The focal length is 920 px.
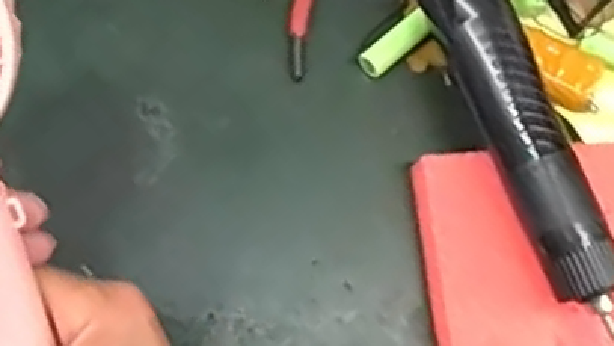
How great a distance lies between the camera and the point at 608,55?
0.479 meters

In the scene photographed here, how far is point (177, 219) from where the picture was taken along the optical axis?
0.442 metres

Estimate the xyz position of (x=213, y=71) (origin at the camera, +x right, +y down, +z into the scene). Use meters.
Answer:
(-0.046, -0.050, 0.453)

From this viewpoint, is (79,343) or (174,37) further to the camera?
(174,37)

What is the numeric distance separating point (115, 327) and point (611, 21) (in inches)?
12.19

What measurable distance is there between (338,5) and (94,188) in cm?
15.5

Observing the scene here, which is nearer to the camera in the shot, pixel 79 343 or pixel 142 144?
pixel 79 343

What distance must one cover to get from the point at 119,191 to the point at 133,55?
0.068m

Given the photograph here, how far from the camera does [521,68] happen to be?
17.07 inches

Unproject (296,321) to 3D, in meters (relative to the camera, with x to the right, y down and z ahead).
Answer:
(-0.005, 0.070, 0.440)

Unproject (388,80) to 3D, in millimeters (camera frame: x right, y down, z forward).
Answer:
(41, -47, 470)

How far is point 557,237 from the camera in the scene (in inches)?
16.29

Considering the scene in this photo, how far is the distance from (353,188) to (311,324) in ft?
0.226

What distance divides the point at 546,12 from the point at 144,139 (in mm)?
219

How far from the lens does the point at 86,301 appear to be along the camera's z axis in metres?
0.342

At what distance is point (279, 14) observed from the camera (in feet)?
1.525

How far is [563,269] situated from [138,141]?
0.204m

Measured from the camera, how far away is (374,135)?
462 mm

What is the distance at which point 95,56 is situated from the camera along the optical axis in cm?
44.7

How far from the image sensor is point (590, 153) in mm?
460
